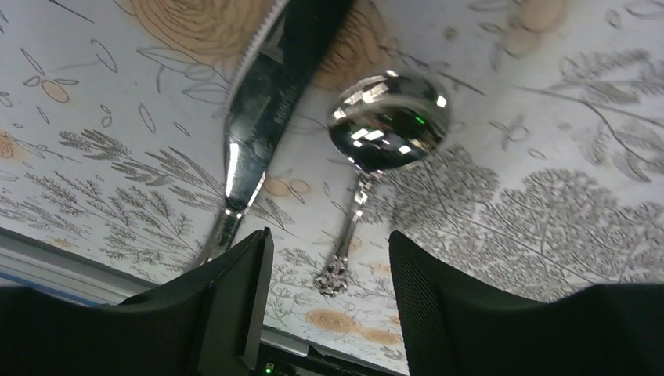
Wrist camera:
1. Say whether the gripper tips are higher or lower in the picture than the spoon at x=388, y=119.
In the picture, the gripper tips appear lower than the spoon at x=388, y=119.
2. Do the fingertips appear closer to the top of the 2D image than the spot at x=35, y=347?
Yes.
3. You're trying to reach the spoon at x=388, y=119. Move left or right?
Right, that's it.
